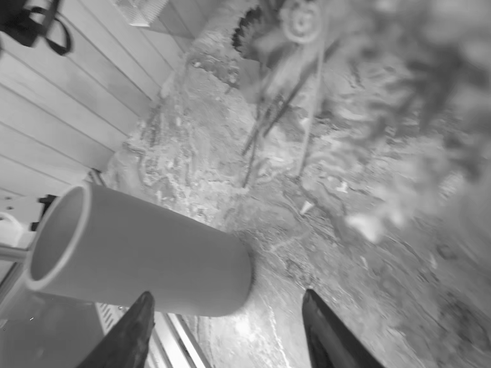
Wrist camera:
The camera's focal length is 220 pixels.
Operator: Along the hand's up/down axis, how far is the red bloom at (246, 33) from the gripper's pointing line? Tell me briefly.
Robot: 13.3 cm up relative to the gripper axis.
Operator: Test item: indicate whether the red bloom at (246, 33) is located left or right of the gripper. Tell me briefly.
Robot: Right.
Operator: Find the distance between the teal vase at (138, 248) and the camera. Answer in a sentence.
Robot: I'd say 15.7 cm.
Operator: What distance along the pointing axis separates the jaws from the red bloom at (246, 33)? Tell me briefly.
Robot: 40.8 cm ahead.
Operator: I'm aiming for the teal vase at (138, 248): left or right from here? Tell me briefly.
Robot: Looks like left.
